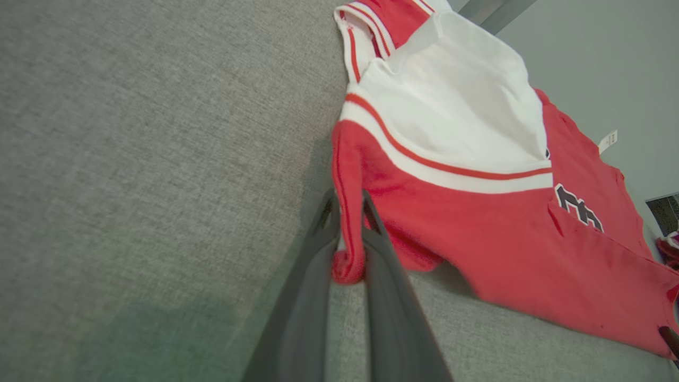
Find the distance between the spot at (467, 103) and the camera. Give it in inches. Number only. 6.0
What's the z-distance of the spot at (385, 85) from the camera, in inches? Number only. 5.4
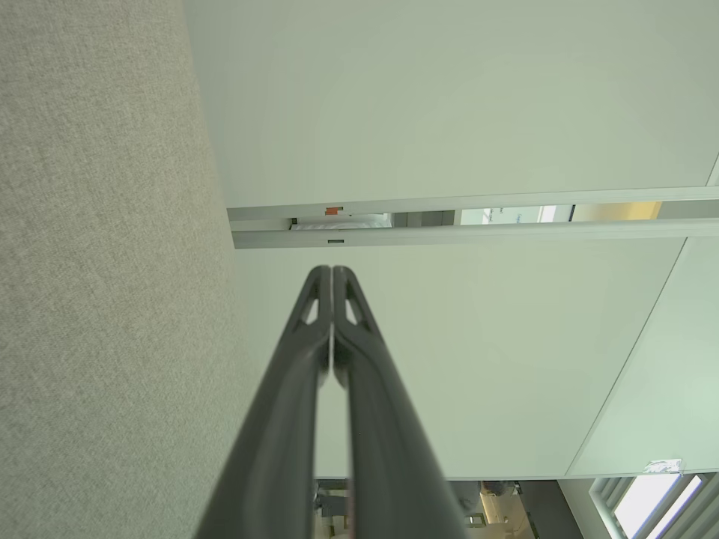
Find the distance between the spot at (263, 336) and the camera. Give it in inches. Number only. 36.3
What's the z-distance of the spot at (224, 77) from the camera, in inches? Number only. 23.9
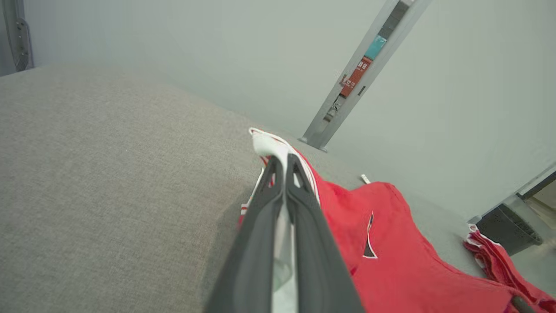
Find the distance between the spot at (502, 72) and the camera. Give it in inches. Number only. 25.1
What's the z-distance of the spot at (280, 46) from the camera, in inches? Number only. 24.7
